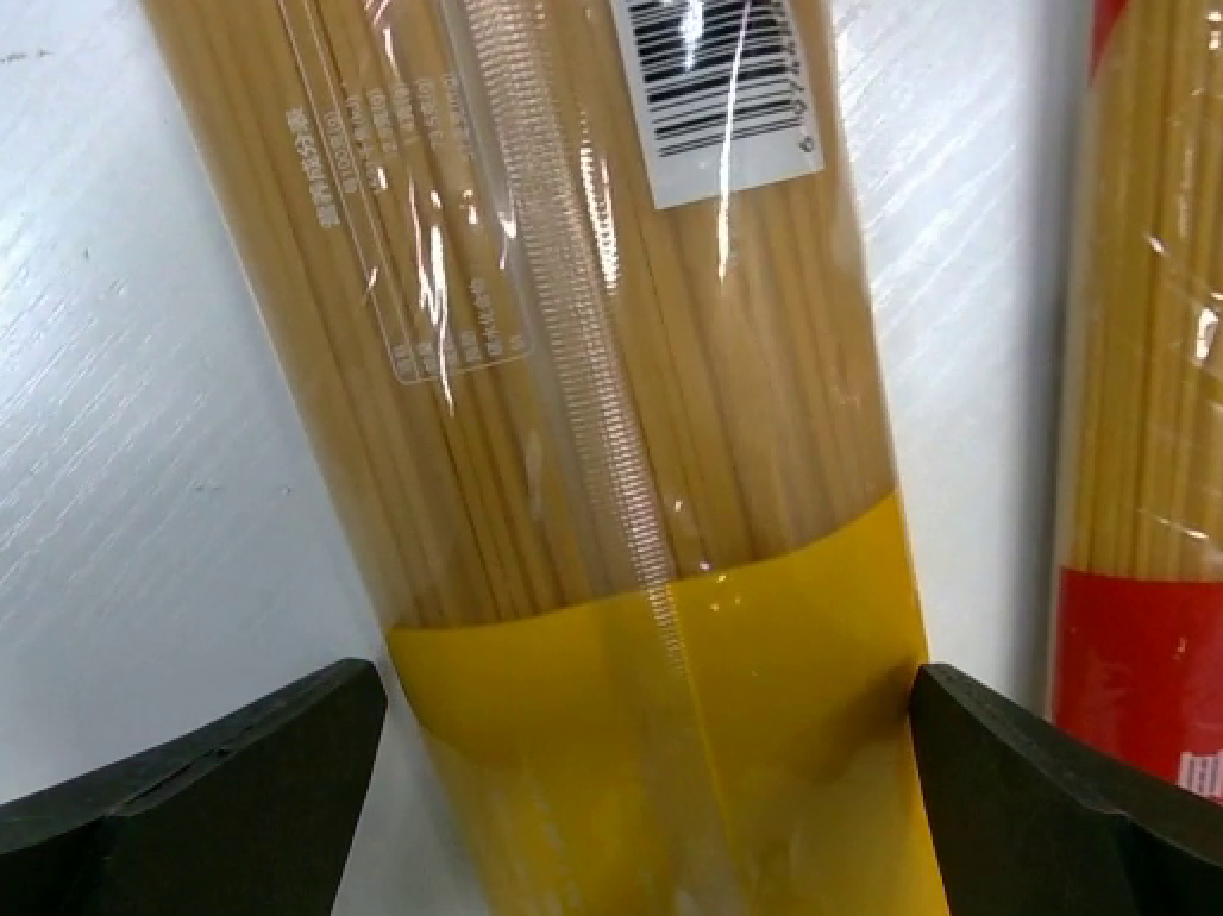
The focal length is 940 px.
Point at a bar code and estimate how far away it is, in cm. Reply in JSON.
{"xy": [717, 98], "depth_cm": 10.7}
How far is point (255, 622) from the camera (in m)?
0.147
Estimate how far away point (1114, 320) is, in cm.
14.0
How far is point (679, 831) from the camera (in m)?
0.136
